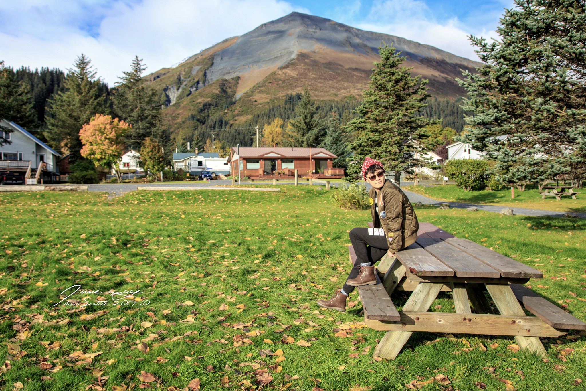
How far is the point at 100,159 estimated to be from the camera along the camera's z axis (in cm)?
4275

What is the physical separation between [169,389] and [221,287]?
233 centimetres

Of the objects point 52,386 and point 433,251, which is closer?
point 52,386

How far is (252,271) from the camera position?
5961 mm

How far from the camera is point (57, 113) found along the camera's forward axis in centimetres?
5744

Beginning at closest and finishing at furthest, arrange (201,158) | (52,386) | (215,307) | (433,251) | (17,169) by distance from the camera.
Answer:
(52,386) → (433,251) → (215,307) → (17,169) → (201,158)

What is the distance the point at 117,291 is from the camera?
196 inches

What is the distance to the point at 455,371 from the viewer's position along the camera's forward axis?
3068mm

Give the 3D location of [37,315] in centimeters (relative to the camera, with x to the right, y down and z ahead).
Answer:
(-320, 150, 414)

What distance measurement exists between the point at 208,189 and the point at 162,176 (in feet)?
88.5

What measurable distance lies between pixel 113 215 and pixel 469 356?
1155cm

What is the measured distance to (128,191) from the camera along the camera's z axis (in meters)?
22.5

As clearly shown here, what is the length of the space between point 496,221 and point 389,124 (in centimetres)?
693

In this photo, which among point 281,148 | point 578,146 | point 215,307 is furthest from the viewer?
point 281,148

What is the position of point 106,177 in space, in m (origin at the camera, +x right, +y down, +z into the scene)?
(-33.78, -3.29, 60.12)

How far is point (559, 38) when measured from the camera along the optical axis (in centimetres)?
649

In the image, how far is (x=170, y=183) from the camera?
128 ft

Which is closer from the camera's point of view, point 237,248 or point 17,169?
point 237,248

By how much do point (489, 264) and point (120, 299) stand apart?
4.65m

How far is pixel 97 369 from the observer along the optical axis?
123 inches

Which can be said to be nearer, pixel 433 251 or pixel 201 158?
pixel 433 251

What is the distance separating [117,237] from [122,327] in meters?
4.06

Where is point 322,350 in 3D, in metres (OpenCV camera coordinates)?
(0.31, 1.61, 3.46)
